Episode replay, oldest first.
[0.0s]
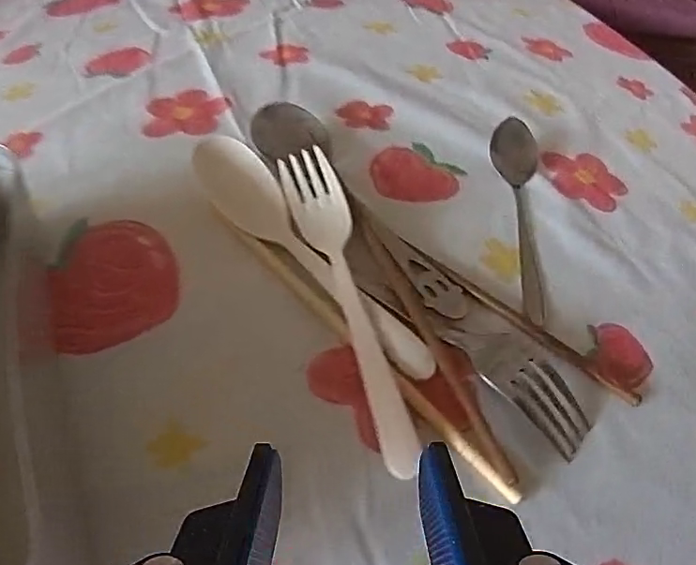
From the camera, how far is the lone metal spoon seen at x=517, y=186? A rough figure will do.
~31 cm
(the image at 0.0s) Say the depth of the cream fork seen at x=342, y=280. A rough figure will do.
~23 cm
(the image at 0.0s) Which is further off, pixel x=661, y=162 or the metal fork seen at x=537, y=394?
pixel x=661, y=162
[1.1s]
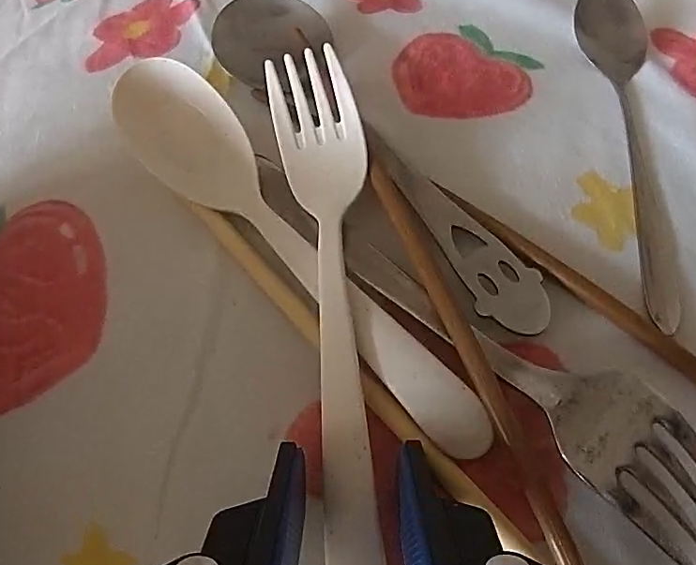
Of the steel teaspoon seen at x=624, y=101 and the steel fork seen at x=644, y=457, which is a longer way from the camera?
the steel teaspoon
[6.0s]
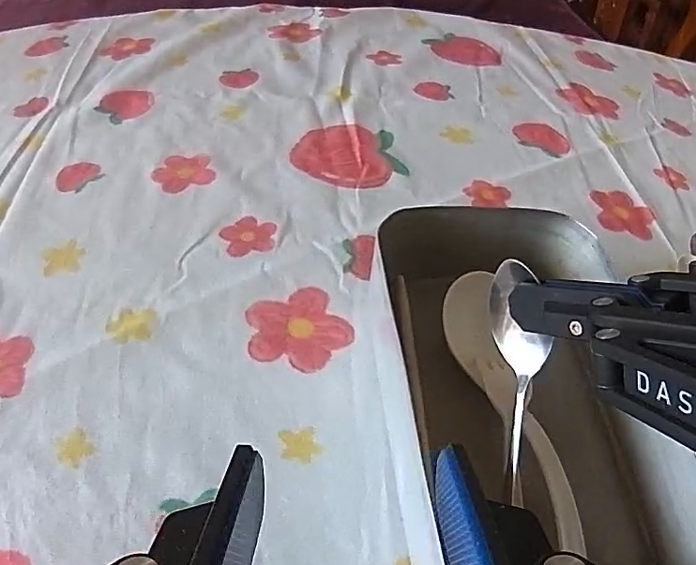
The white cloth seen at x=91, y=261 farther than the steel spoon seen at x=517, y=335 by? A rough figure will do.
~10 cm
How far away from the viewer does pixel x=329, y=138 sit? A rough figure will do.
~42 cm
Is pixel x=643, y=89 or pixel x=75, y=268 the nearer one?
pixel x=75, y=268
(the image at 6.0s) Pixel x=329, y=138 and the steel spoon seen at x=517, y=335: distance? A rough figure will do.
~25 cm
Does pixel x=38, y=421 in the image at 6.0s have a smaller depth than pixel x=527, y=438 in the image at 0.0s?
no
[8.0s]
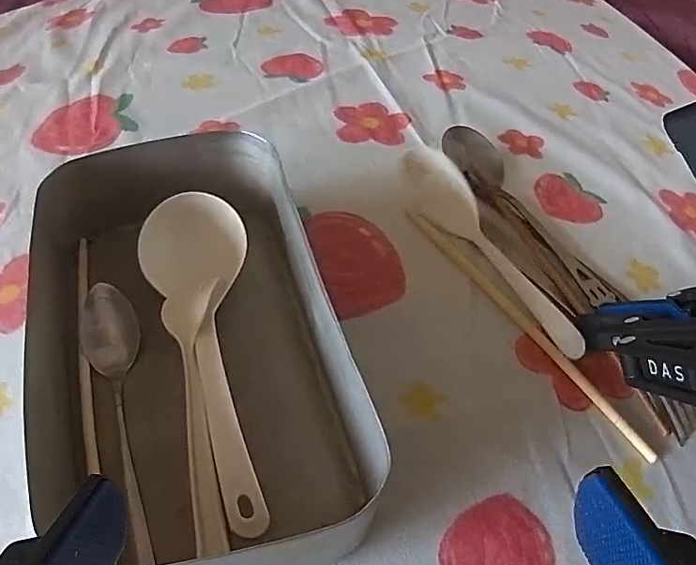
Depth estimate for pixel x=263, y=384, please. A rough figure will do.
~25 cm
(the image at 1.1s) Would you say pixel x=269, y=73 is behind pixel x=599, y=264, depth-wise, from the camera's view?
yes
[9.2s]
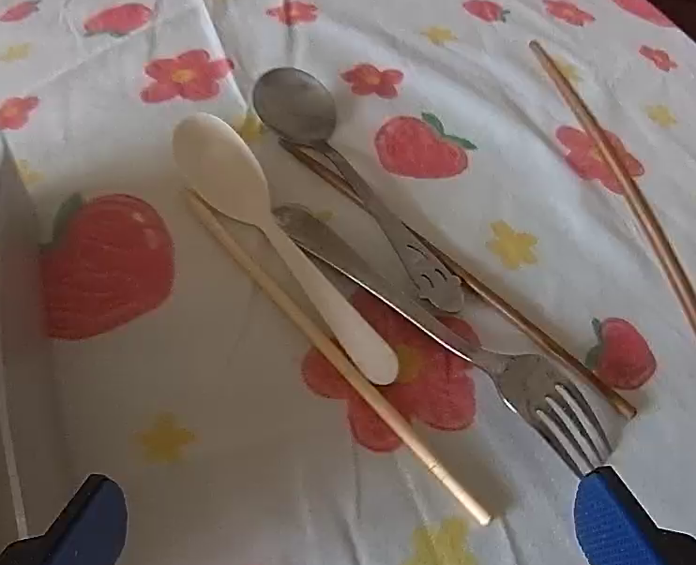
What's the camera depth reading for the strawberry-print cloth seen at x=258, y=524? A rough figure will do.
~18 cm
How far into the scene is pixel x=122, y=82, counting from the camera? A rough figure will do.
~31 cm
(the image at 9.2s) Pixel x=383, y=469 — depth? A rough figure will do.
~19 cm
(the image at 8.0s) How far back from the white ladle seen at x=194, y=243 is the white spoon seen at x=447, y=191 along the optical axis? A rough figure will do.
~5 cm
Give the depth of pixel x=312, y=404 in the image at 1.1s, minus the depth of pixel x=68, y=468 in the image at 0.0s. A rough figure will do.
-4 cm
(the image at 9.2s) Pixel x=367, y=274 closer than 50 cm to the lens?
yes
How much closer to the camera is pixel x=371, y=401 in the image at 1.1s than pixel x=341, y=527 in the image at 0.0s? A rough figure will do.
5 cm
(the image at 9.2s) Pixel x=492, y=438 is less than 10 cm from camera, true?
no
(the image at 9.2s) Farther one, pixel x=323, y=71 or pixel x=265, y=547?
pixel x=323, y=71
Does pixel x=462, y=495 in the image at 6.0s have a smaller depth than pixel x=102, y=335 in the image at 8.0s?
yes
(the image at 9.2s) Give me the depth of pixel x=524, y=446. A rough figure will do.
~20 cm
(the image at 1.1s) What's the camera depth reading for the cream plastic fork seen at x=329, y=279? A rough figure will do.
~14 cm
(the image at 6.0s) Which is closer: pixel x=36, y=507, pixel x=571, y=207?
pixel x=36, y=507
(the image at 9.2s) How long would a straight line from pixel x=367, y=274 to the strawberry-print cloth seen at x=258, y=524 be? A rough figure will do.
~11 cm
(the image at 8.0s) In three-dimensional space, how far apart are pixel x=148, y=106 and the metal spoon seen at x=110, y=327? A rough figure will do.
~22 cm
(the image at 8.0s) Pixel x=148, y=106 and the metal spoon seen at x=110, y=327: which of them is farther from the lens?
pixel x=148, y=106
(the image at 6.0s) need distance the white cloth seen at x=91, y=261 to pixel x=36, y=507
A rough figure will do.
~15 cm
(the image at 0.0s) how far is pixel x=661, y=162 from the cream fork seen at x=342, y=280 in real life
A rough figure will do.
~25 cm
